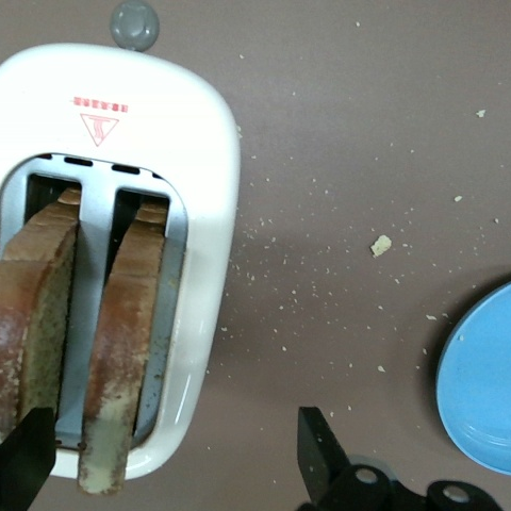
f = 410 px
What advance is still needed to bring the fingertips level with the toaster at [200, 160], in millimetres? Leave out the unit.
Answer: 32
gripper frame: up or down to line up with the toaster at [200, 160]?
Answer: up
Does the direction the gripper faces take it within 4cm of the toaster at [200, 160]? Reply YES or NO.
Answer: NO.
